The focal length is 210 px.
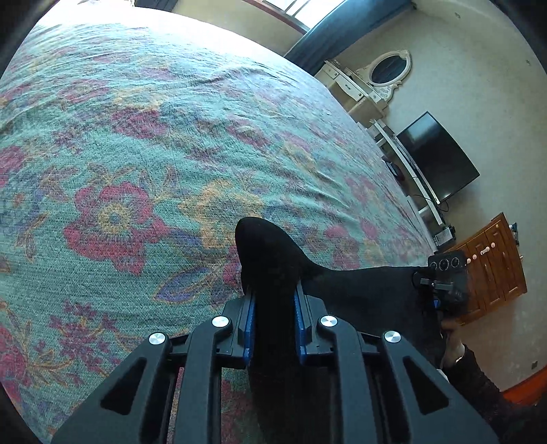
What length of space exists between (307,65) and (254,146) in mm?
3032

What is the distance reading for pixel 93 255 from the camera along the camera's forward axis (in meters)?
0.094

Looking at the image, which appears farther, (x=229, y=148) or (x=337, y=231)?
(x=337, y=231)

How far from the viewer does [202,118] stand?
223mm

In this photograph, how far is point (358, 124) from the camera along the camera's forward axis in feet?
6.136

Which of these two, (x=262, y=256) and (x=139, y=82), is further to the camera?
(x=139, y=82)

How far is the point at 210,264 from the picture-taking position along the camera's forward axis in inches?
5.66

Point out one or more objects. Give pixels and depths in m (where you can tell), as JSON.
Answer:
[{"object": "floral bedspread", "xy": [136, 153], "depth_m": 0.147}, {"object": "black pants", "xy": [359, 290]}]

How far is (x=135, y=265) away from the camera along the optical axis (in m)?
0.111

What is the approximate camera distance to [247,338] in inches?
2.33

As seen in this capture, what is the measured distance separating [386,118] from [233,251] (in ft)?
8.684

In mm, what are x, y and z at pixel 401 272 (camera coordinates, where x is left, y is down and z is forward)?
(-156, 54, 218)

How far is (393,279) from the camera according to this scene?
0.685ft

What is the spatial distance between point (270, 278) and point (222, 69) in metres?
0.449

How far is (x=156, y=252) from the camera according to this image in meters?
0.123

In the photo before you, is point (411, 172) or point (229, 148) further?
point (411, 172)

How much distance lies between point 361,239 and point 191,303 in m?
0.270

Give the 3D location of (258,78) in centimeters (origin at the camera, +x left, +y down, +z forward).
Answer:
(3.9, -40.5, 45.9)
